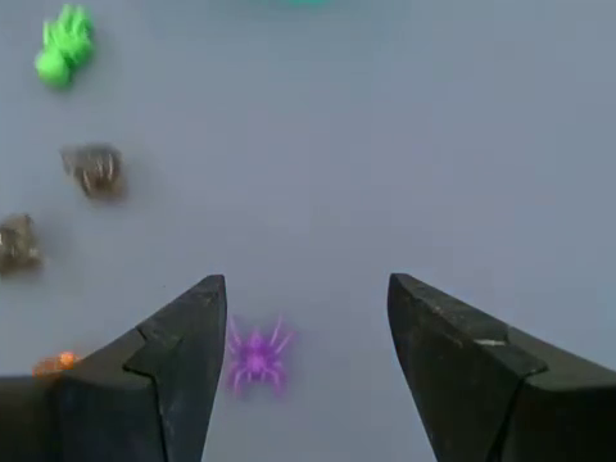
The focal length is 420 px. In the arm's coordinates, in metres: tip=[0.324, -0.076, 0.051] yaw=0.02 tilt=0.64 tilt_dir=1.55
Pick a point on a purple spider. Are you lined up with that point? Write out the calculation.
Purple spider: pixel (258, 356)
Where the gripper would land if lowered vertically: (288, 317)
Gap right in the picture ≈ -0.011 m
Gap up in the picture ≈ -0.014 m
Picture right, in the arm's axes = (cos(yaw), sin(yaw)) = (cos(0.02), sin(0.02)) = (1.000, 0.020)
Picture up, in the arm's axes = (-sin(yaw), cos(yaw)) = (-0.020, 1.000)
Move = gap right × picture right + gap up × picture up = -0.011 × (1.000, 0.020) + (-0.014) × (-0.020, 1.000) = (-0.011, -0.014) m
New position = tip + move = (0.324, -0.076) + (-0.011, -0.014) = (0.313, -0.090) m
Length of the move = √((-0.011)² + (-0.014)²) = 0.018 m
Lined up (within 0.02 m)? 0.018 < 0.02, so yes
